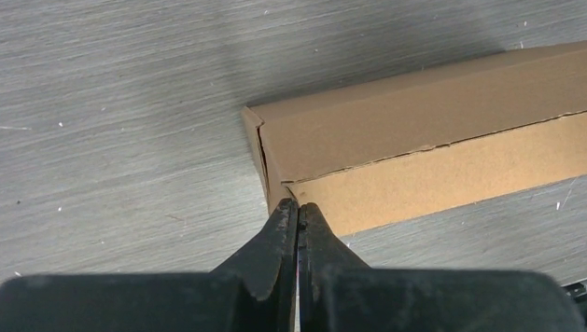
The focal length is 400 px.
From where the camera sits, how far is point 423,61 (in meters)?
0.372

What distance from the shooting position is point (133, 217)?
360mm

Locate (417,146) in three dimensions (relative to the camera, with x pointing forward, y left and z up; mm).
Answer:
(178, -55, 9)

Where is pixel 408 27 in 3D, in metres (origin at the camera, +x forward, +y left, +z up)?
(0.364, -0.105, 0.127)

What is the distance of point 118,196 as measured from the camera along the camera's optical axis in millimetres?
355

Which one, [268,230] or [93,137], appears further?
[93,137]

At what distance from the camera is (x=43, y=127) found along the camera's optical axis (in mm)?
336

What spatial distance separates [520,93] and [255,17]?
223 mm

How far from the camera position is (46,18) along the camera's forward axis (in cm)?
32.2

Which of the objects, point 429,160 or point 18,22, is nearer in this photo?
point 429,160

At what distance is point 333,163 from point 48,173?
0.281m

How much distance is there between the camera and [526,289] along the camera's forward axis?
0.108 feet

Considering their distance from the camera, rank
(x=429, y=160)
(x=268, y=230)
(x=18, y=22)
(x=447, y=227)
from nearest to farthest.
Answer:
(x=268, y=230), (x=429, y=160), (x=18, y=22), (x=447, y=227)

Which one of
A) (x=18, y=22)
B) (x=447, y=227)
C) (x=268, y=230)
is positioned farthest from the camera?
(x=447, y=227)

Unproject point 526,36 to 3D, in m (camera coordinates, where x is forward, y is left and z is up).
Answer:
(0.383, -0.227, 0.126)

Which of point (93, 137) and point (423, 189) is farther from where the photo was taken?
point (93, 137)

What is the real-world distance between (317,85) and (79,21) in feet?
0.664

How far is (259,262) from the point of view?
0.088 meters

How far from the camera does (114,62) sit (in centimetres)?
33.5

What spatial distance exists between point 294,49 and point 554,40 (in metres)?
0.261

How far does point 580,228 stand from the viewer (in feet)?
1.416

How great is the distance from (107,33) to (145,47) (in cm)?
3.1

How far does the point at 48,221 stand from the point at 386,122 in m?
0.307
